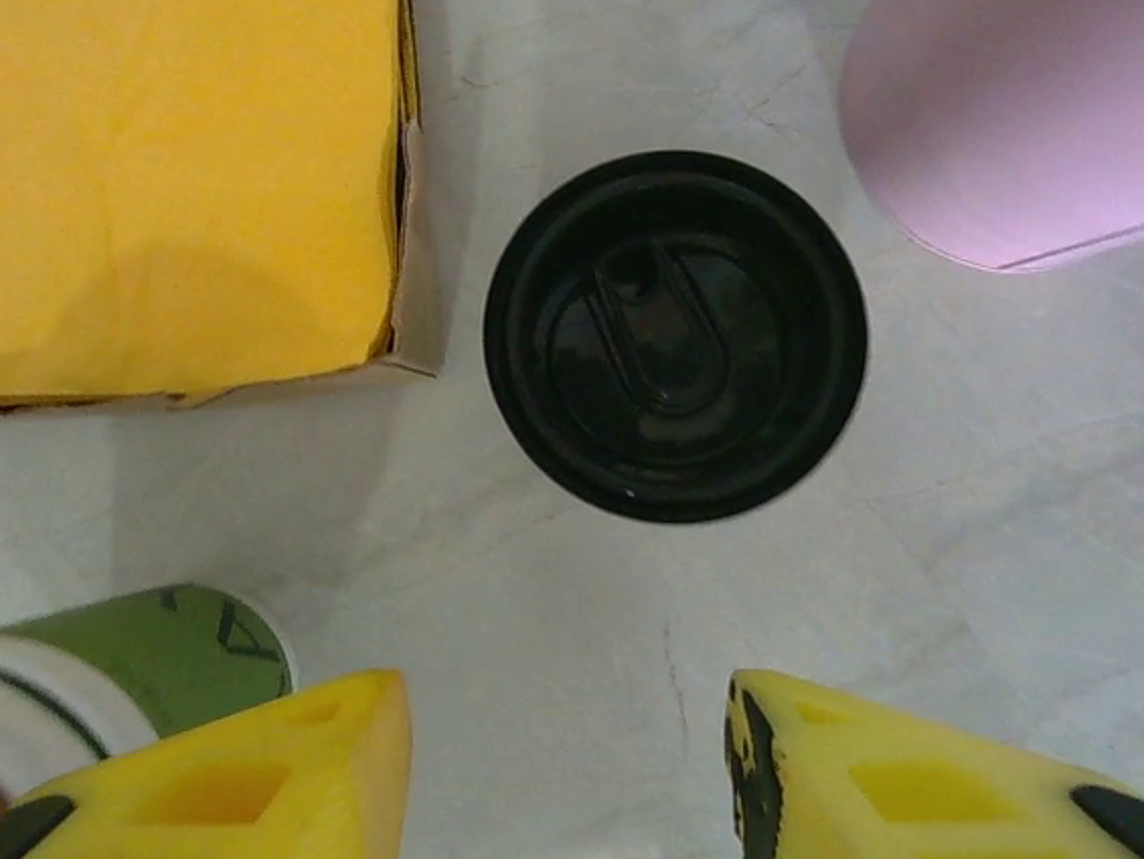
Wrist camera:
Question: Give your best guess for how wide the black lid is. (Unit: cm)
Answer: 9.0

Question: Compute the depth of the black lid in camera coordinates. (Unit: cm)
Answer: 20.8

